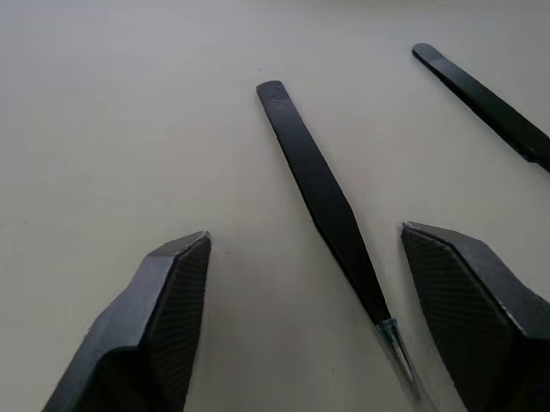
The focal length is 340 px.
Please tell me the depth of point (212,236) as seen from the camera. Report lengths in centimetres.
About 10.7 cm.
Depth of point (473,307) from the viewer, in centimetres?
Around 6.4 cm.
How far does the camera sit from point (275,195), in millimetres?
The camera is 114 mm from point (275,195).
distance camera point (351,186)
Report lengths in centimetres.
About 11.4 cm.
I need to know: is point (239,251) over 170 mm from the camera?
no
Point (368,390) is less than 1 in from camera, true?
no
